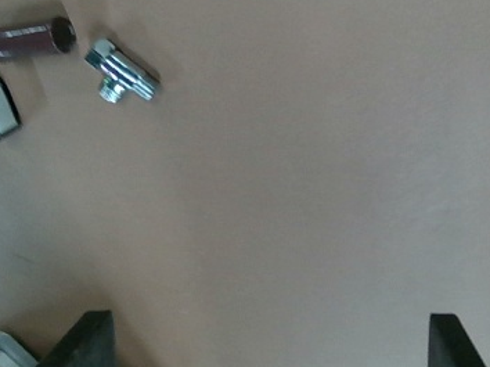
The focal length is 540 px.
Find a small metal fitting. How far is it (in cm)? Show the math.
Position in the image: (123, 75)
Edges: (102, 96), (131, 60)
Span in the image = √((131 − 102)² + (96 − 60)²) = 46 px
Real span ≈ 3.8 cm
Distance = focal length × real span / span in the image = 540 × 3.8 / 46 = 44.6 cm
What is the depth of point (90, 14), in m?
0.422
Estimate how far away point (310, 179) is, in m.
0.460
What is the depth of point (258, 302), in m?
0.532
